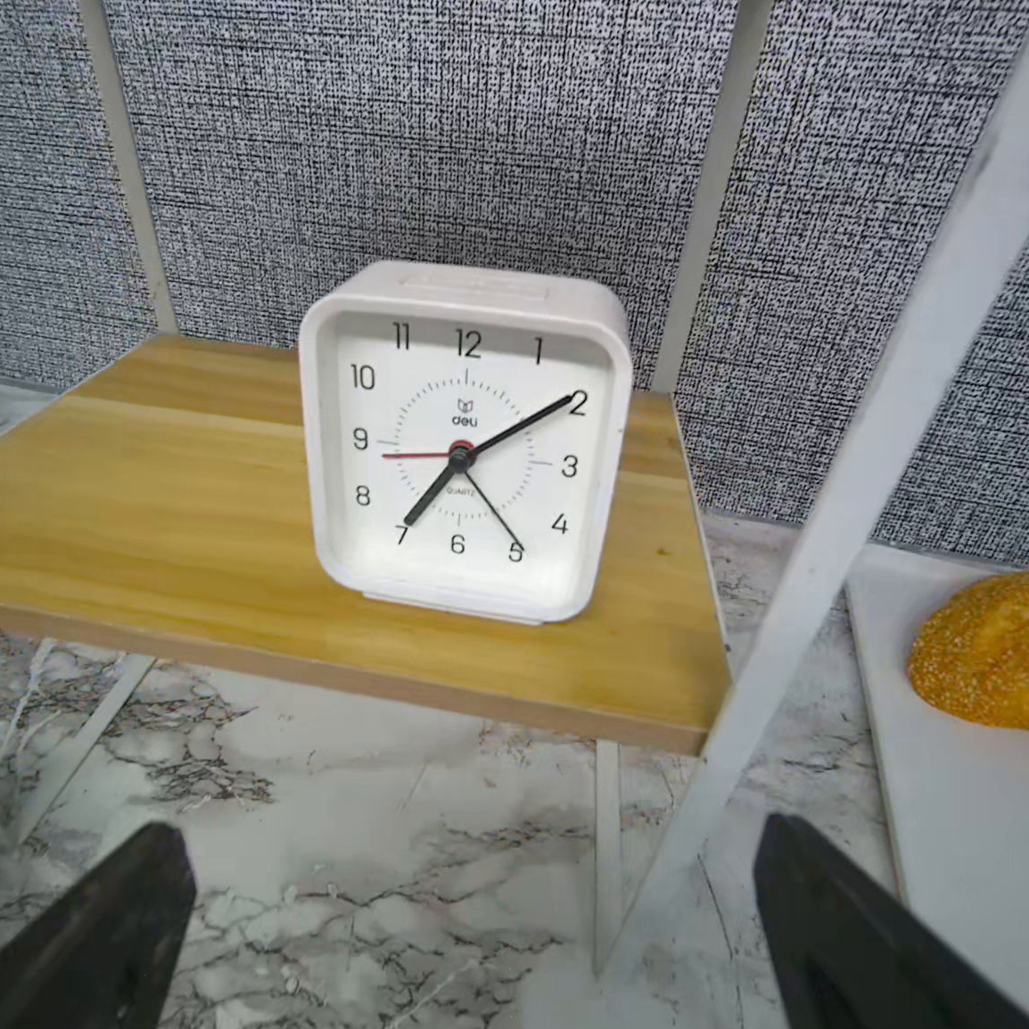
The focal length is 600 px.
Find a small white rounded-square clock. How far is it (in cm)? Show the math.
Pixel: (467, 369)
Endpoints: (304, 423), (619, 458)
Size in pixels = sqrt((619 - 304)^2 + (458 - 423)^2) = 317 px
True size ≈ 8.4 cm
Distance = focal length * true size / size in pixels = 600 * 8.4 / 317 = 15.9 cm
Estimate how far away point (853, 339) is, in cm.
46.2
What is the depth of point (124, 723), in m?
0.348
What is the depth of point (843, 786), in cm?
33.3
